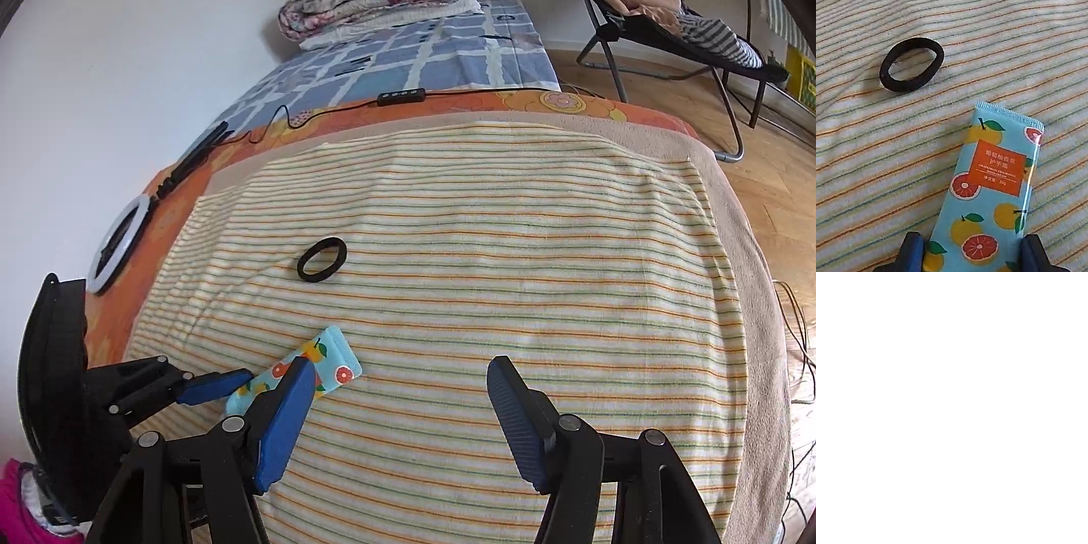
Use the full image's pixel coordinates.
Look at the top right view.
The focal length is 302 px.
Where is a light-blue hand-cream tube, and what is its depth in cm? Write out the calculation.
Position in the image: (990, 199)
Edges: (939, 211), (1024, 226)
Size in pixels = sqrt((1024 - 939)^2 + (226 - 211)^2) = 86 px
Actual size: about 3.6 cm
Distance from the camera = focal length * actual size / size in pixels = 302 * 3.6 / 86 = 12.6 cm
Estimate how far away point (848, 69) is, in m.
0.17
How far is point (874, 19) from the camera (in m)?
0.19
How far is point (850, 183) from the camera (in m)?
0.13
